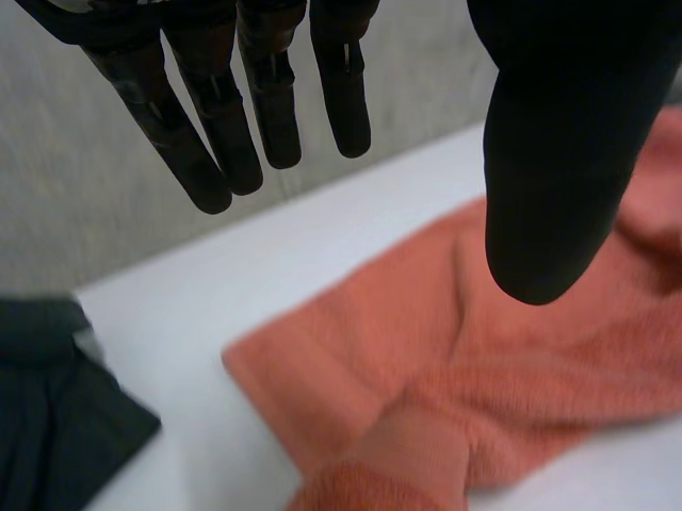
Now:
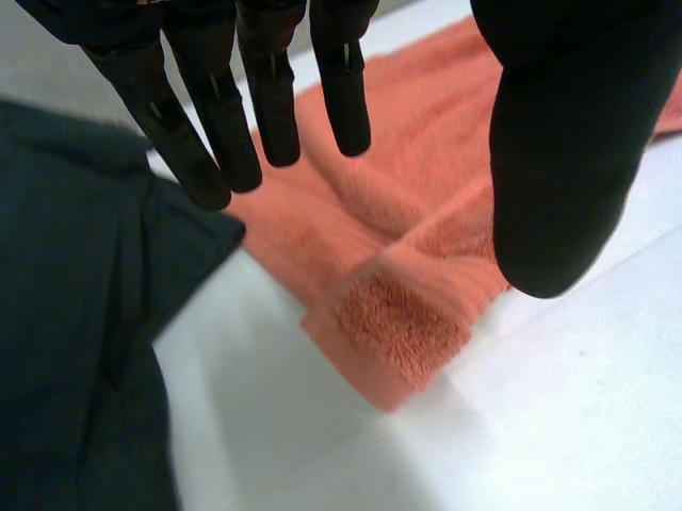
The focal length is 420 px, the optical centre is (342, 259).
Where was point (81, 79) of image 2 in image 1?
[39, 244]
